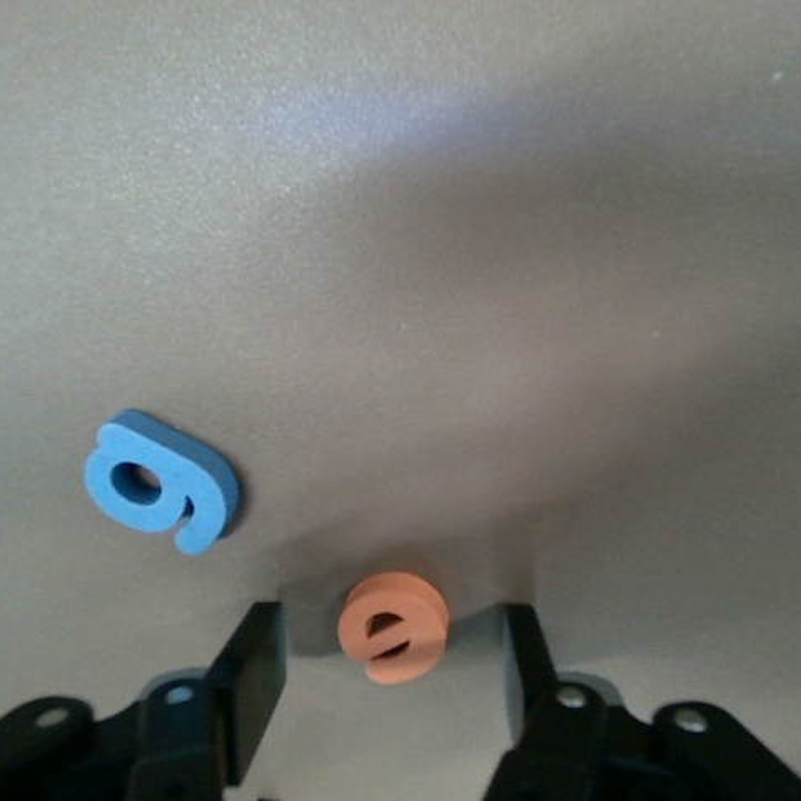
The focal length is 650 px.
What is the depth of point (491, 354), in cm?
13.3
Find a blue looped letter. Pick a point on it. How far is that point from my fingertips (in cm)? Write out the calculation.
Where the fingertips would meet: at (397, 638), depth ≈ 16.4 cm
Blue looped letter: at (199, 488), depth ≈ 14.1 cm
Forward = object depth - fingertip depth = 14.1 - 16.4 = -2.3 cm
Right of the fingertips ≈ -4.2 cm
Down from the fingertips ≈ -4.1 cm
Distance = √(forward² + right² + down²) = √((-2.3)² + (-4.2)² + (-4.1)²) = 6.3 cm
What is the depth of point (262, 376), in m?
0.14
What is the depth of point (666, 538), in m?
0.14
